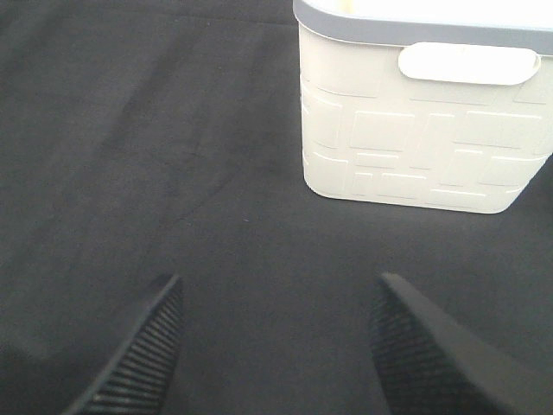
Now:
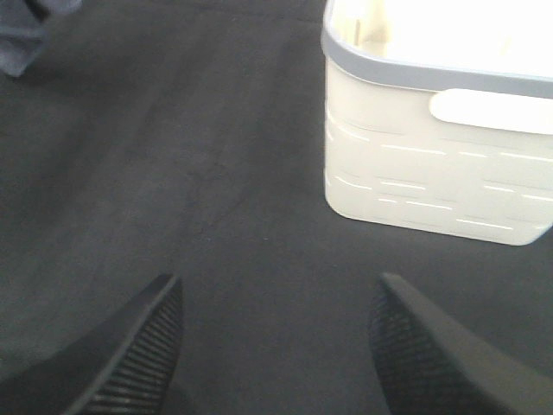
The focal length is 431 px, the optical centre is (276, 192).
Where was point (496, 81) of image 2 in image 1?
[458, 30]
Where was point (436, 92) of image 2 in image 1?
[404, 46]
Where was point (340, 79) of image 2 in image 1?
[311, 42]
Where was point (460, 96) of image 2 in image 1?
[425, 49]
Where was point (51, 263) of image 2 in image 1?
[25, 254]
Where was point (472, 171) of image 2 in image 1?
[443, 134]
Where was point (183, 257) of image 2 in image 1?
[163, 242]
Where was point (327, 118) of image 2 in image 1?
[302, 92]
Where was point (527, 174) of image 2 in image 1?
[495, 133]
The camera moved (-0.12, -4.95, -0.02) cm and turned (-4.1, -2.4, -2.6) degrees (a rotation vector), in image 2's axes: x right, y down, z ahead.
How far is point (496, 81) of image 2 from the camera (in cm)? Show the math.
Match in image 1: (458, 30)
Lens distortion: small
With the camera's turn undone = (458, 30) rotated by (4.1, 2.4, 2.6) degrees = (494, 0)
Shift in y = 0 − 81 = -81 px
Pixels from centre = 0 − 192 = -192 px
Depth = (focal length × move down − pixels from centre × move ahead) ÷ shift = (431 × (-4.95) − (-192) × (-0.02)) ÷ (-81) = (-2133.45 − 3.84) ÷ (-81) = -2137.29 ÷ (-81) = 26.4 cm
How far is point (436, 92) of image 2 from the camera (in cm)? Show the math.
Match in image 1: (404, 46)
Lens distortion: small
With the camera's turn undone = (404, 46) rotated by (4.1, 2.4, 2.6) degrees = (435, 15)
Shift in y = 15 − 92 = -77 px
Pixels from centre = 15 − 192 = -177 px
Depth = (focal length × move down − pixels from centre × move ahead) ÷ shift = (431 × (-4.95) − (-177) × (-0.02)) ÷ (-77) = (-2133.45 − 3.54) ÷ (-77) = -2136.99 ÷ (-77) = 27.8 cm
